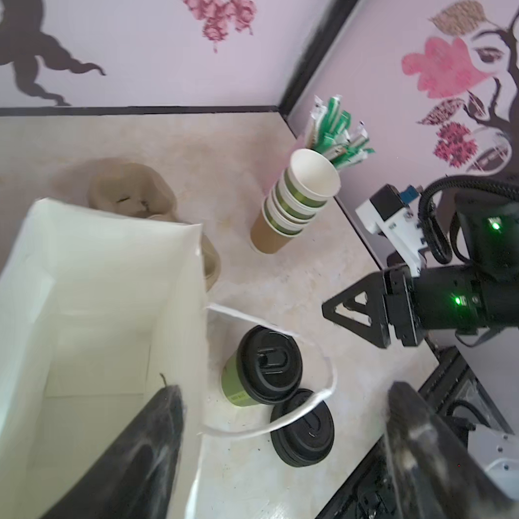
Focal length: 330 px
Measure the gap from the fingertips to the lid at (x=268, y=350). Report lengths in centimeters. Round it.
Close to 33 cm.
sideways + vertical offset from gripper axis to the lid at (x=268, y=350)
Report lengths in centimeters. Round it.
Shift 1 cm left and 23 cm down.
